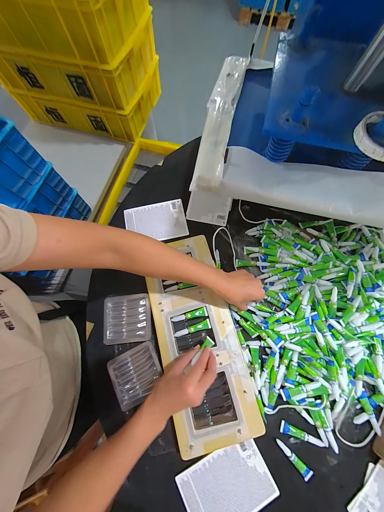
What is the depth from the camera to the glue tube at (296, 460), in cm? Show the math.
Edge pixels: (276, 438), (308, 480)
Real span parallel to the image plane ≈ 10.6 cm
Span in the image = √((308 − 276)² + (480 − 438)²) = 53 px
Focal length ≈ 190 px
Distance from the camera = focal length × real span ÷ span in the image = 190 × 10.6 ÷ 53 = 38.0 cm
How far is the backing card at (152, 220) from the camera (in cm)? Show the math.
Edge pixels: (126, 229), (185, 217)
Real span parallel to the image plane ≈ 17.2 cm
Span in the image = √((185 − 126)² + (229 − 217)²) = 60 px
Distance from the camera = focal length × real span ÷ span in the image = 190 × 17.2 ÷ 60 = 54.5 cm
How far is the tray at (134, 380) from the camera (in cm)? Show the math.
Edge pixels: (123, 353), (141, 403)
Real span parallel to the image plane ≈ 11.6 cm
Span in the image = √((141 − 123)² + (403 − 353)²) = 53 px
Distance from the camera = focal length × real span ÷ span in the image = 190 × 11.6 ÷ 53 = 41.6 cm
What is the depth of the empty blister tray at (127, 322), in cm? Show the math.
Edge pixels: (128, 294), (128, 343)
Real span parallel to the image plane ≈ 11.3 cm
Span in the image = 343 − 294 = 49 px
Distance from the camera = focal length × real span ÷ span in the image = 190 × 11.3 ÷ 49 = 43.8 cm
